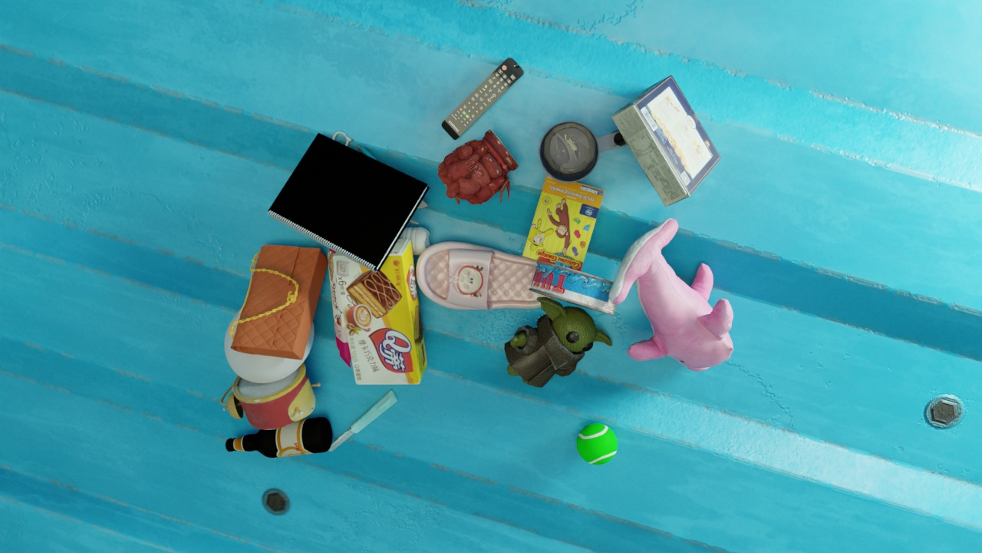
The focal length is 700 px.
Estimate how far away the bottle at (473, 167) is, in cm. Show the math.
Edge pixels: (446, 194), (513, 158)
Actual size ~ 11.3 cm
Size in the image = sqrt((513 - 446)**2 + (194 - 158)**2) = 76 px
Distance from the camera = focal length * actual size / size in the image = 700 * 11.3 / 76 = 104.1 cm
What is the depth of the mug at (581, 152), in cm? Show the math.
Edge pixels: (540, 143), (625, 143)
Actual size ~ 12.2 cm
Size in the image = 625 - 540 = 85 px
Distance from the camera = focal length * actual size / size in the image = 700 * 12.2 / 85 = 100.5 cm
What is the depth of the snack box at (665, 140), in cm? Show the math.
Edge pixels: (639, 95), (696, 189)
Actual size ~ 15.1 cm
Size in the image = sqrt((696 - 639)**2 + (189 - 95)**2) = 110 px
Distance from the camera = focal length * actual size / size in the image = 700 * 15.1 / 110 = 96.1 cm
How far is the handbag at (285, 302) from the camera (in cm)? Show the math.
Edge pixels: (295, 246), (265, 355)
Actual size ~ 17.7 cm
Size in the image = sqrt((295 - 265)**2 + (355 - 246)**2) = 113 px
Distance from the camera = focal length * actual size / size in the image = 700 * 17.7 / 113 = 109.6 cm
